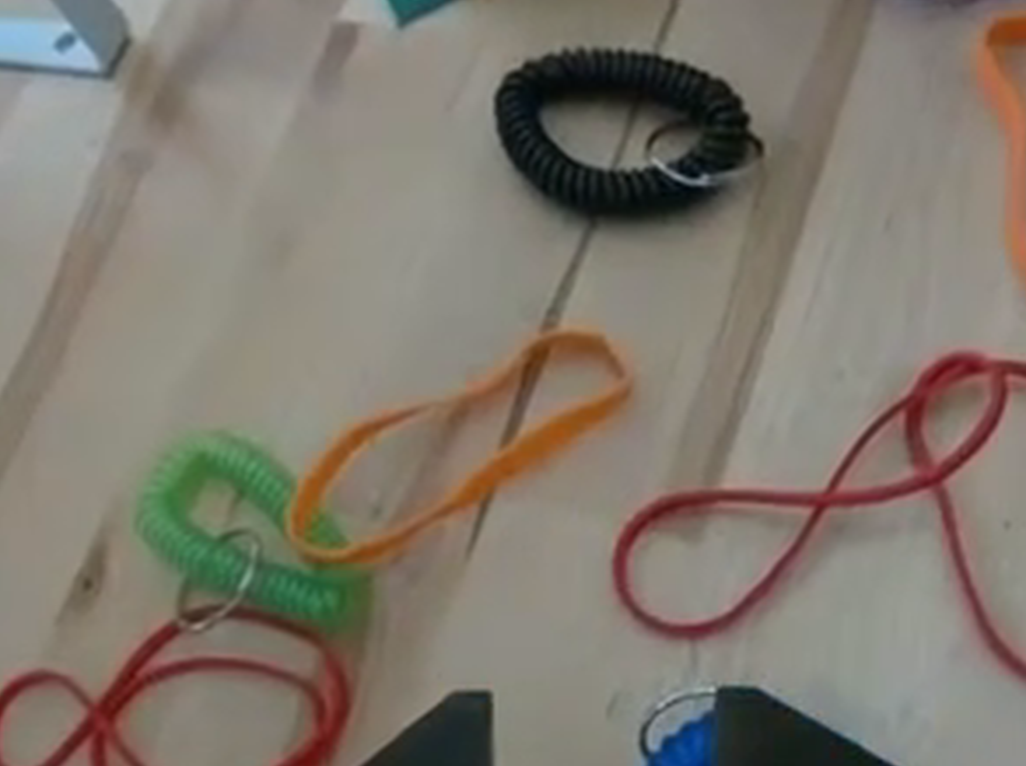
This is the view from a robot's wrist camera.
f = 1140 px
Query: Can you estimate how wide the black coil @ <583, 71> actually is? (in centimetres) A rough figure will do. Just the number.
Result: 6
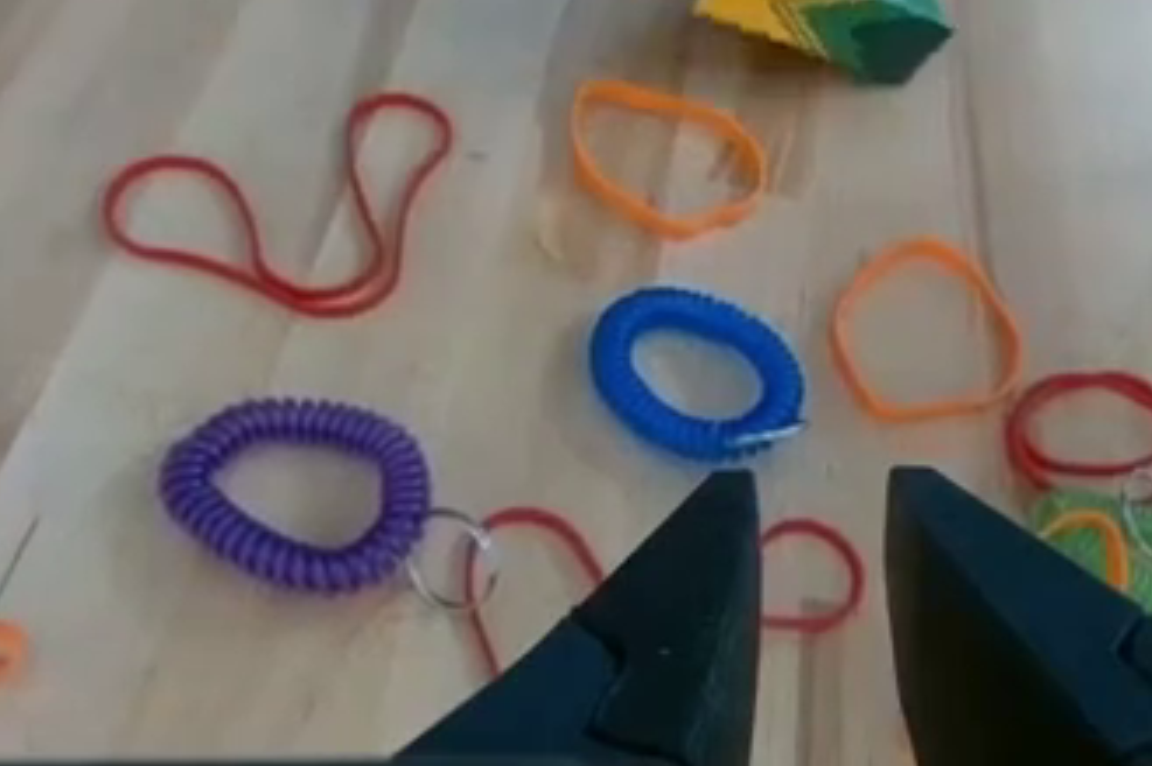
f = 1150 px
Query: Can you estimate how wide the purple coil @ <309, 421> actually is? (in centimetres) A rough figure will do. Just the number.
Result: 6
